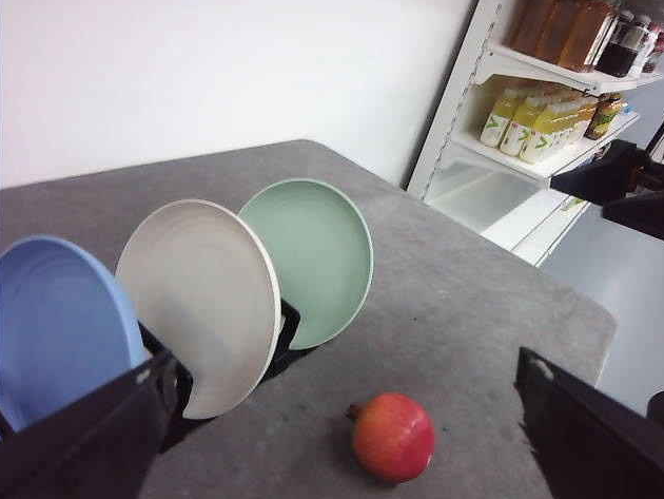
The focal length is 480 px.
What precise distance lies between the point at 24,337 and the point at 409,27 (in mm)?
1202

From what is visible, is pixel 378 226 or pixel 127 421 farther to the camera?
pixel 378 226

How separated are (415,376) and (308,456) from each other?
194 mm

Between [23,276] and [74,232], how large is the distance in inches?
11.00

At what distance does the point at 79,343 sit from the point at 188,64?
1.975 ft

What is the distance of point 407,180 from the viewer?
1807 mm

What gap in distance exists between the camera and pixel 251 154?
1.04 meters

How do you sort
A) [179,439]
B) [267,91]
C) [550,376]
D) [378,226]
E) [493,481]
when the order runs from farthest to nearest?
[267,91]
[378,226]
[493,481]
[179,439]
[550,376]

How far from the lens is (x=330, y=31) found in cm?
107.0

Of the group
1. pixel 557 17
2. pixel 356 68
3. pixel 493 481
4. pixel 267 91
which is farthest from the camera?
pixel 557 17

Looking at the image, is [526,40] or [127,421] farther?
[526,40]

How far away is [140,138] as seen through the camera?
84.3 cm

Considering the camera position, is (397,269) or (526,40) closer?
(397,269)

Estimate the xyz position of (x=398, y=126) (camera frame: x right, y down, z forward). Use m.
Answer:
(0.216, -0.398, 1.539)

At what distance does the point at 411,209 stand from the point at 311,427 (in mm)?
620

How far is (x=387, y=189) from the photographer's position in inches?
42.88

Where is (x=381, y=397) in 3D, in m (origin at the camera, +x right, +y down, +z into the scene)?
(0.050, 0.150, 0.484)

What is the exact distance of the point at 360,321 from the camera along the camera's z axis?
678 mm

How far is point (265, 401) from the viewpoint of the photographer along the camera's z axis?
524 mm

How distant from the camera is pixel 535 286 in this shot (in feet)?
2.94

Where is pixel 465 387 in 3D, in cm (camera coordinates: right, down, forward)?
(17.4, 18.0, 62.2)

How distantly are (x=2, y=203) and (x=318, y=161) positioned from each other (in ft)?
2.06

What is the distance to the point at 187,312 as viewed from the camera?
493 millimetres
